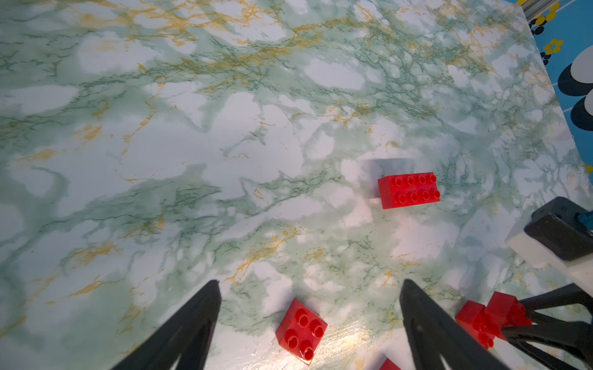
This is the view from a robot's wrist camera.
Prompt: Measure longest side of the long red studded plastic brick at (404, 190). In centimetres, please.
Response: 6.5 centimeters

